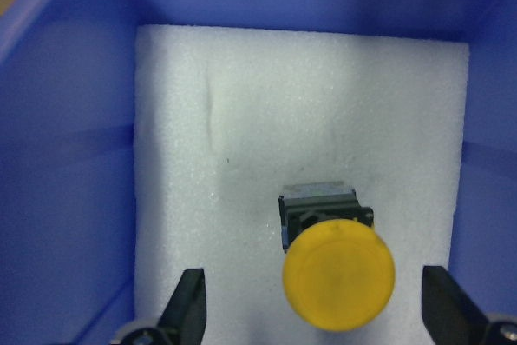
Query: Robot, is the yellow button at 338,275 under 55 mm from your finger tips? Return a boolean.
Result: true
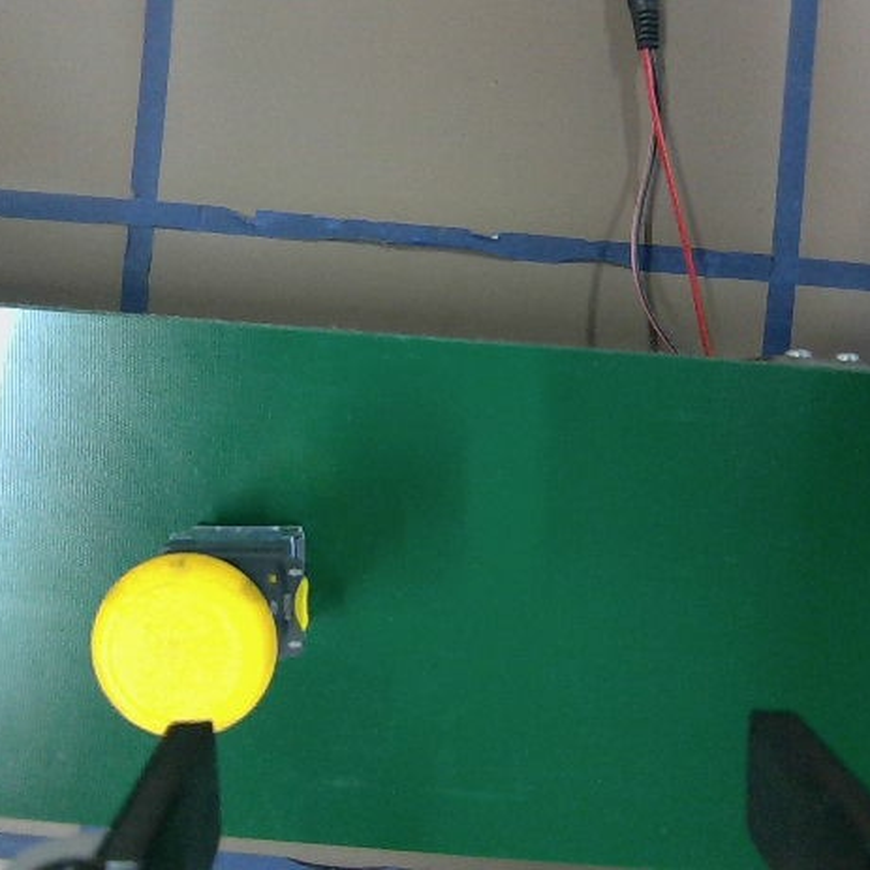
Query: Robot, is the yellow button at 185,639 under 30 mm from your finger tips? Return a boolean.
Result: false
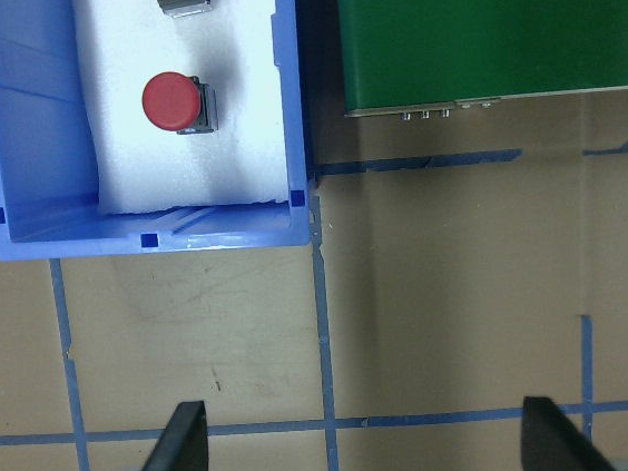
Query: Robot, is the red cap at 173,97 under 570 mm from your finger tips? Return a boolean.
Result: true
